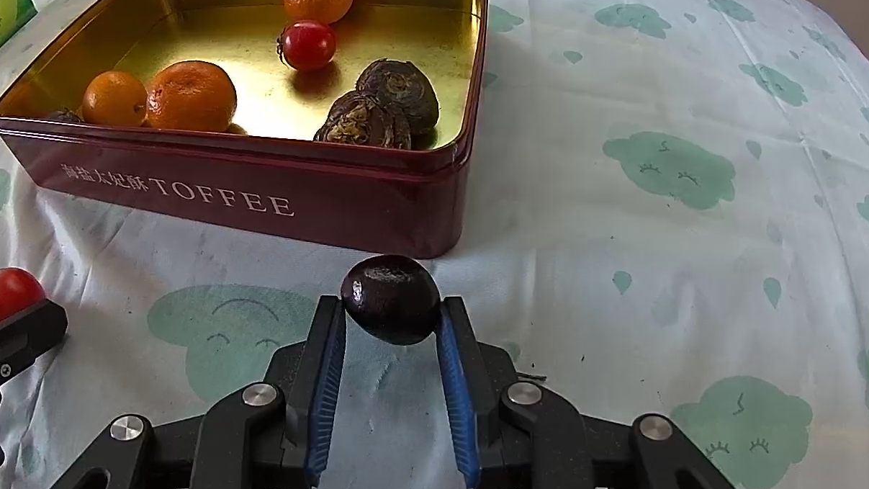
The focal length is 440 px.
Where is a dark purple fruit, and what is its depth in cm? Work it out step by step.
Pixel: (389, 294)
Edges: (359, 263), (429, 333)
Size in the image = √((429 - 359)² + (333 - 263)²) = 99 px
Real size ≈ 2.7 cm
Depth = focal length · real size / size in the image = 440 · 2.7 / 99 = 12.0 cm
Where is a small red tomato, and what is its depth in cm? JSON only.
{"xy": [305, 45], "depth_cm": 21.3}
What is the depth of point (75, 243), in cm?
16.5
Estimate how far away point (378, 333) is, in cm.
11.6
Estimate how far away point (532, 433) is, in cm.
6.4
